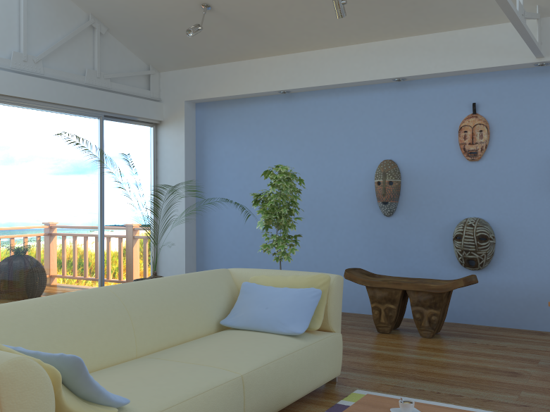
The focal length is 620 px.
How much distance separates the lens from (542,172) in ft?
17.2

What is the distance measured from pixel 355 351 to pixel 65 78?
3.64 m

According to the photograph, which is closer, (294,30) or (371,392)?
(371,392)

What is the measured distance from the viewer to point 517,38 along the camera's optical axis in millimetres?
5145

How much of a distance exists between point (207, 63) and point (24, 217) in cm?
250

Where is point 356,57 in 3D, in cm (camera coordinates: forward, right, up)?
(584, 76, 139)

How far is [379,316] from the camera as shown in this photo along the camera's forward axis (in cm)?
517

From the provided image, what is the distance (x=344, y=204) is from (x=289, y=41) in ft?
5.45

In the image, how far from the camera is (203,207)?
6.98 metres

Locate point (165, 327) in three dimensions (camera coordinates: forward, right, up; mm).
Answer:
(3278, -574, -640)

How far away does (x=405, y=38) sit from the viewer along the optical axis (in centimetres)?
561

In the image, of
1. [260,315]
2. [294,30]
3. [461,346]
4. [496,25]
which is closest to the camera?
[260,315]

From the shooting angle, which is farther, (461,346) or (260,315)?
(461,346)

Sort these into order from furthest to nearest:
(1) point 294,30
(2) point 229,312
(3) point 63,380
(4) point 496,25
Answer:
(1) point 294,30, (4) point 496,25, (2) point 229,312, (3) point 63,380

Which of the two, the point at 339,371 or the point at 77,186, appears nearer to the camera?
the point at 339,371

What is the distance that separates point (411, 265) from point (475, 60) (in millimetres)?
1891

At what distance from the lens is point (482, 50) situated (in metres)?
5.28

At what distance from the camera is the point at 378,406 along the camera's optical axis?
2704mm

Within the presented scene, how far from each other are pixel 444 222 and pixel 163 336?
324 centimetres

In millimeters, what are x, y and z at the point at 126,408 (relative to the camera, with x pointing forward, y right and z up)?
(2236, -533, -725)

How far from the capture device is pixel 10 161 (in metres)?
5.33

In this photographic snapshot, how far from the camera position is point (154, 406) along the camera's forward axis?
2.29m

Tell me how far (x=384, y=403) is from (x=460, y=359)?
5.91 ft
